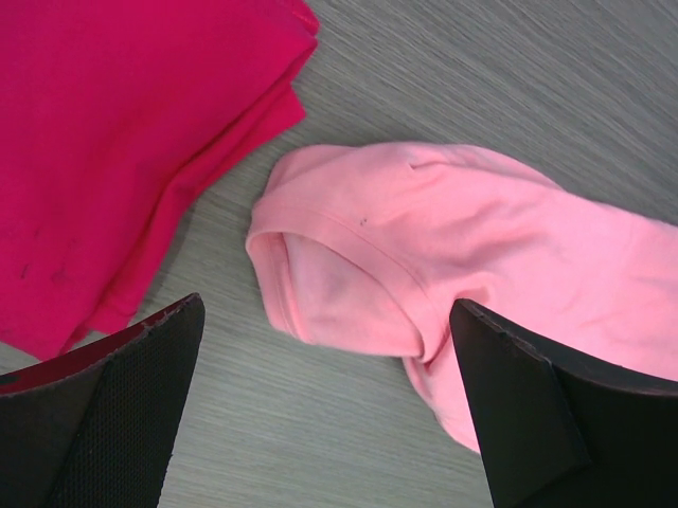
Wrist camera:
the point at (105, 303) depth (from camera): 20.4 cm
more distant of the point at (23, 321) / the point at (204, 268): The point at (204, 268)
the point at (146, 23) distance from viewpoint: 18.4 cm
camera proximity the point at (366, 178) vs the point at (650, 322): The point at (366, 178)
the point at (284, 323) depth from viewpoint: 23.2 cm
